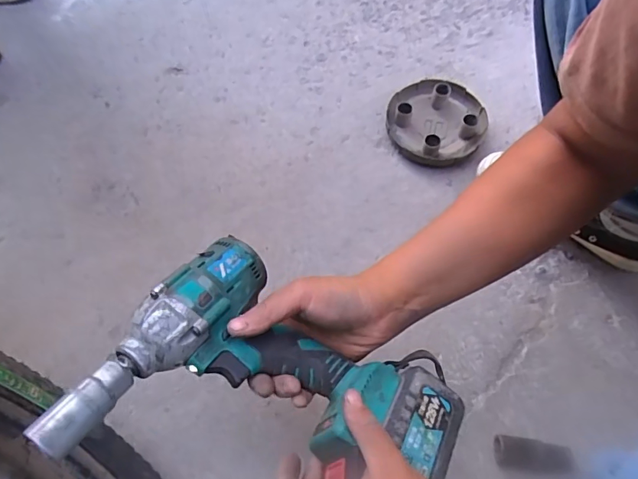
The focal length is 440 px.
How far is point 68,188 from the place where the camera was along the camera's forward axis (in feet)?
2.246

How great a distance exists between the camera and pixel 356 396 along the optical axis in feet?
1.024

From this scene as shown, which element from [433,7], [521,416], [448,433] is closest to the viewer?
[448,433]

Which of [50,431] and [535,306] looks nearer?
[50,431]

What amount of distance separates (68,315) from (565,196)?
604 mm

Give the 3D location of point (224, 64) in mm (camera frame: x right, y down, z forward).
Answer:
(-168, -310, 786)

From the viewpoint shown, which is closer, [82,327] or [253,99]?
[82,327]

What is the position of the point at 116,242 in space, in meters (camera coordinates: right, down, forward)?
(-0.293, 0.004, 0.639)

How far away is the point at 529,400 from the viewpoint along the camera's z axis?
20.78 inches

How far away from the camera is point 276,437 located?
0.513 m

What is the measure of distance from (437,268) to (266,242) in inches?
13.29

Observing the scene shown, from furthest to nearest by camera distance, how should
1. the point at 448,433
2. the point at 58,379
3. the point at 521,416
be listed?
1. the point at 58,379
2. the point at 521,416
3. the point at 448,433

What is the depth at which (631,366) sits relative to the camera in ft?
1.763

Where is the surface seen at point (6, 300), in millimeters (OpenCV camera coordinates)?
(-433, 85, 612)

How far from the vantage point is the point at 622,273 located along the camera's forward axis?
586 millimetres

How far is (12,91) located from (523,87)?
85.7 cm

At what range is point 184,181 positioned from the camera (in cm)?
69.0

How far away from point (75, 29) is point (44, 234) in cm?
42.8

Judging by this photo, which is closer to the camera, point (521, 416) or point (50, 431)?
point (50, 431)

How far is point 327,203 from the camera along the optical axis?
0.655m

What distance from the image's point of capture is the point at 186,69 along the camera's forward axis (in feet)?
2.554

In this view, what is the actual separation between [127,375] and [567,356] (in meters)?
0.512

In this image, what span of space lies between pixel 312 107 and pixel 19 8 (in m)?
0.613
